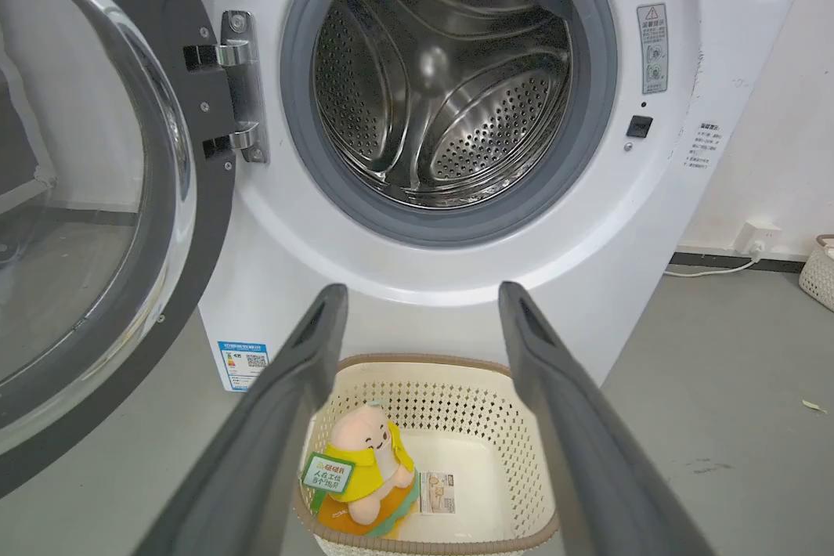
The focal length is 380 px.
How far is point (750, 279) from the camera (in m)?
1.093
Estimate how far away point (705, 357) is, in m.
0.813
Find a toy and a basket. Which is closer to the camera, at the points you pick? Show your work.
Toy: at (367, 445), depth ≈ 43.6 cm
Basket: at (457, 412), depth ≈ 58.5 cm
Depths: 43.6 < 58.5
Closer: toy
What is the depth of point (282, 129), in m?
0.398
